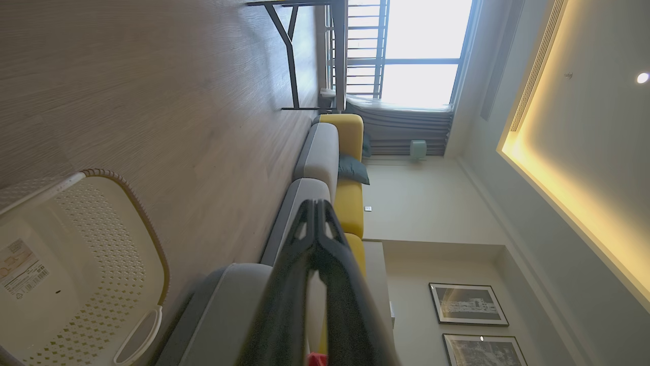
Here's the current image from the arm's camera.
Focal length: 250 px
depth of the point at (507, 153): 2.73 metres.
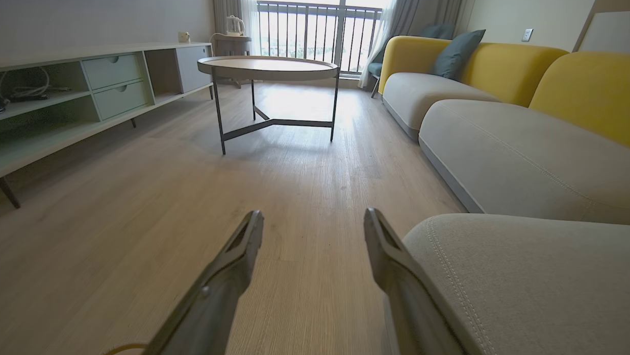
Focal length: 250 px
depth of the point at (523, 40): 1.85 metres.
